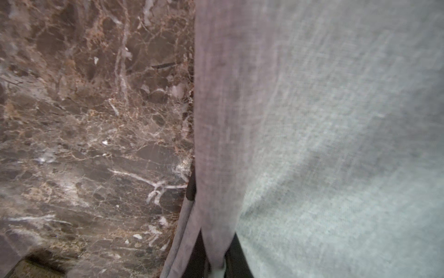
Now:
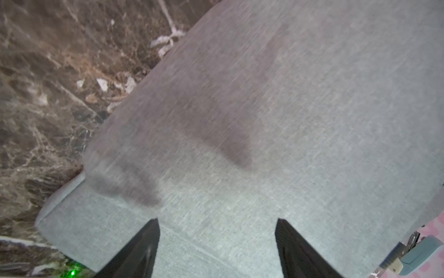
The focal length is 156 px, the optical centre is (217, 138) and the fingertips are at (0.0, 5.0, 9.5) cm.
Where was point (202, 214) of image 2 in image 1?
out of view
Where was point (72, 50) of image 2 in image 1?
[111, 230]
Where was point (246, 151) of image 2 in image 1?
out of view
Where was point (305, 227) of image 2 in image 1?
out of view
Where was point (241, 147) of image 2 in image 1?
out of view
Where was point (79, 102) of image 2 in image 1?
[133, 249]
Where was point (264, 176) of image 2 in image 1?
out of view
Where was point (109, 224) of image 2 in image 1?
out of view
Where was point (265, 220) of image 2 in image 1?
out of view
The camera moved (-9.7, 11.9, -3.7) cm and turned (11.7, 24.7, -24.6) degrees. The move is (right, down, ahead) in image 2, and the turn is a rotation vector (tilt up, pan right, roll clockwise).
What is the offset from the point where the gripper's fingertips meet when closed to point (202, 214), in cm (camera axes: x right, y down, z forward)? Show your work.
Match in image 1: out of view, so can't triangulate
Estimated depth ≈ 12.0 cm
Right of the camera ≈ -1.1 cm
Down from the camera ≈ 5.5 cm
From the fingertips = (right, down, depth) − fingertips = (-1.1, 5.5, 12.0) − (0.0, 5.0, 9.5) = (-1.1, 0.5, 2.5) cm
If I closed now, would that point be between the fingertips? no
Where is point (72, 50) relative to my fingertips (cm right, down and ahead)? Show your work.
Match in image 1: (111, 230)
Lens distortion: small
Without the rotation = (111, 230) rotated by (-11.7, -24.7, 24.6) degrees = (-177, 244)
Parallax in x = -177 − 72 = -249 px
Pixels from centre = -177 − 217 = -394 px
Depth = (focal length × move right − pixels from centre × move ahead) ÷ parallax = (156 × (-9.7) − (-394) × (-3.7)) ÷ (-249) = (-1513.2 − 1457.8) ÷ (-249) = -2971 ÷ (-249) = 11.9 cm
Right of the camera ≈ -11.1 cm
Down from the camera ≈ -6.4 cm
From the fingertips = (right, down, depth) − fingertips = (-11.1, -6.4, 11.9) − (0.0, 5.0, 9.5) = (-11.1, -11.4, 2.4) cm
If I closed now, would that point be between the fingertips? no
